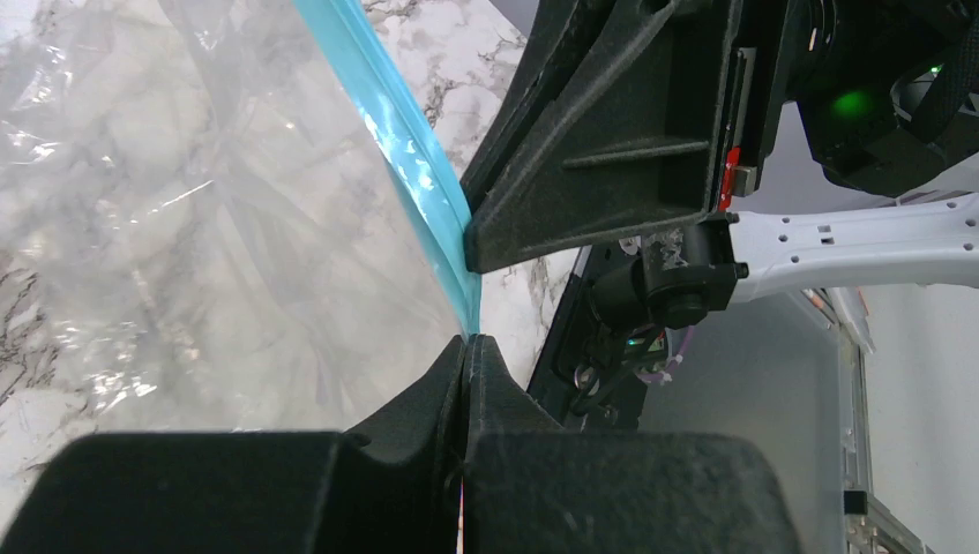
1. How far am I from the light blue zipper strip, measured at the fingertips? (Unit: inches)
2.3 in
